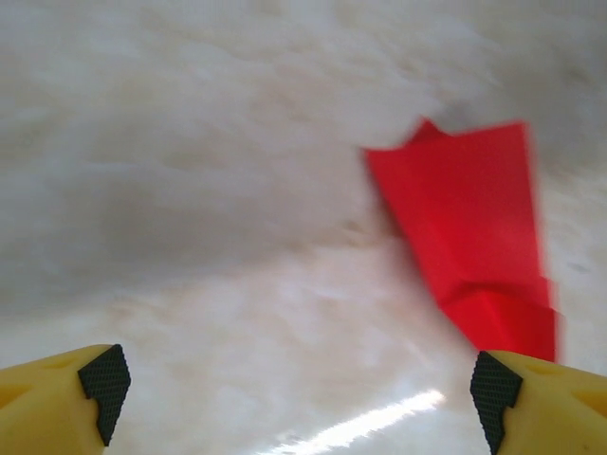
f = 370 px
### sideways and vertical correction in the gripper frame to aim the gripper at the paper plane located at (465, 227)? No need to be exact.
Right 0.10 m, down 0.03 m.

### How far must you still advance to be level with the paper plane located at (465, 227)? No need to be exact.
About 0.14 m.

